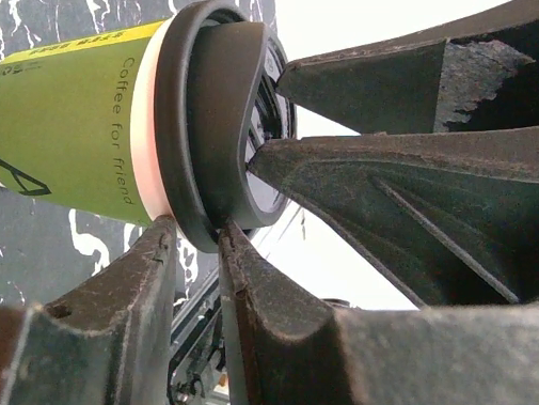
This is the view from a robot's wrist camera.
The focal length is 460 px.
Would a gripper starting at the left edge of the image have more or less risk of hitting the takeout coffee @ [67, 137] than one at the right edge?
more

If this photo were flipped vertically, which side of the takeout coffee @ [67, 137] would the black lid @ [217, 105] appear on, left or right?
right

